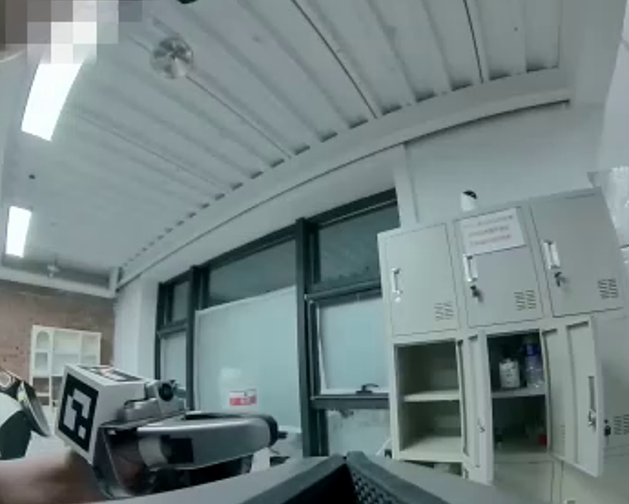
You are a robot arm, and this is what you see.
| sensor-to-door near x=593, y=397 distance | 0.41 metres |
| relative depth pixel x=257, y=278 wrt pixel x=175, y=99 | 1.14 metres |
| pixel x=525, y=503 z distance from camera | 0.04 metres |
